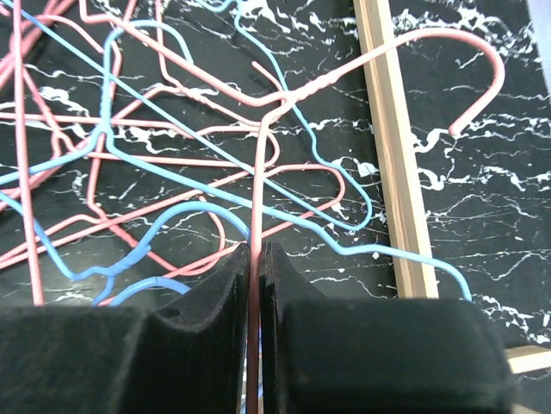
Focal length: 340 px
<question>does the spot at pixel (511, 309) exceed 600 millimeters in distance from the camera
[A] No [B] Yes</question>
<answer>[A] No</answer>
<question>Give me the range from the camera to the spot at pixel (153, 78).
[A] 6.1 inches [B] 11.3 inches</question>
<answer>[B] 11.3 inches</answer>
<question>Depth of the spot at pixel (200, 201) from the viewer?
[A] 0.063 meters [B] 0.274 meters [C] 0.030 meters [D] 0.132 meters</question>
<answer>[B] 0.274 meters</answer>
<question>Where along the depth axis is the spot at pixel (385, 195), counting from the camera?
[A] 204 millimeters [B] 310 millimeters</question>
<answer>[B] 310 millimeters</answer>
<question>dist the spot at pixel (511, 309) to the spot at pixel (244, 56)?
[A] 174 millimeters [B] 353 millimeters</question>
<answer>[B] 353 millimeters</answer>
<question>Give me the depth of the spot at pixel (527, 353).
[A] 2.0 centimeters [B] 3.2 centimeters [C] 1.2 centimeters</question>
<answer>[B] 3.2 centimeters</answer>
